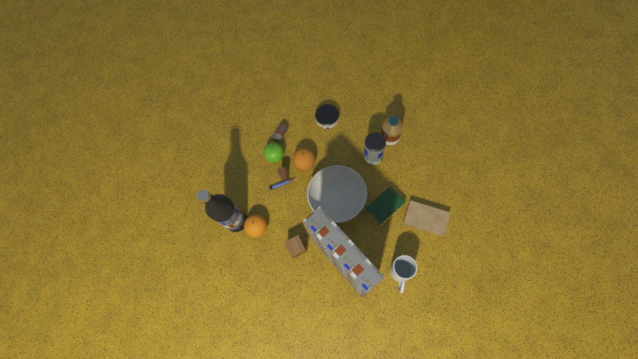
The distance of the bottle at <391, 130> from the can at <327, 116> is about 0.25m.
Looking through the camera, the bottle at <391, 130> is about 1.20m away.
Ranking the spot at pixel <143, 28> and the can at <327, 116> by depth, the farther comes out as the spot at pixel <143, 28>.
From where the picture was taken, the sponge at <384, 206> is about 1.20m away.
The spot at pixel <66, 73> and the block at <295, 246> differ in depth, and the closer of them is the block at <295, 246>.
